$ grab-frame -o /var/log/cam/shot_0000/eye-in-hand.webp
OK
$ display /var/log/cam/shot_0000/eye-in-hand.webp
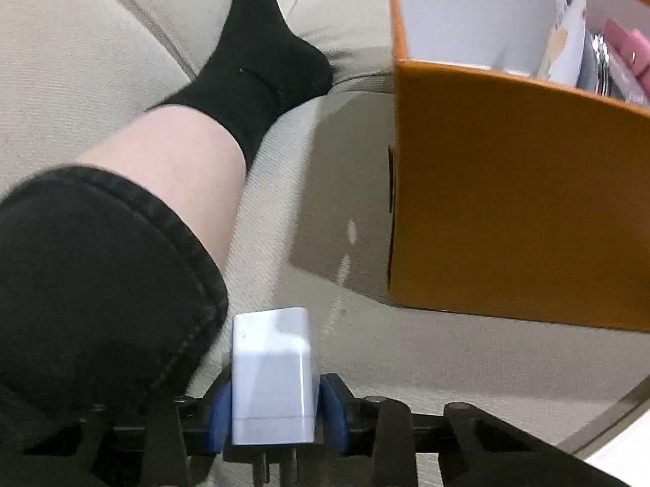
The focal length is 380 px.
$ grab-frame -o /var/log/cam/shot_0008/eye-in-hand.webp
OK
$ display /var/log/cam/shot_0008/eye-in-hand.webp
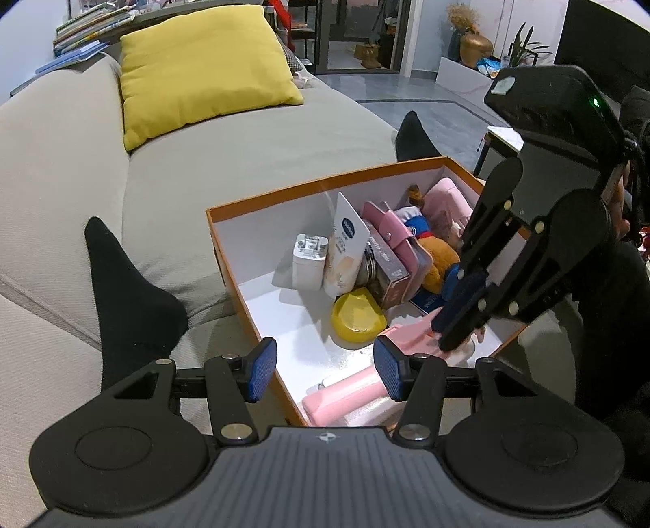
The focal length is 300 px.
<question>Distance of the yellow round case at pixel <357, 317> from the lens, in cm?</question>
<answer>29.2 cm</answer>
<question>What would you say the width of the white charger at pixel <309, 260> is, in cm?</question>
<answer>3.1 cm</answer>
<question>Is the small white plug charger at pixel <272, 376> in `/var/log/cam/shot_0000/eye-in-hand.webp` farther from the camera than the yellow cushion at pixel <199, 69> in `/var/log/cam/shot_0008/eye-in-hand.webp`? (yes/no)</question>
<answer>No</answer>
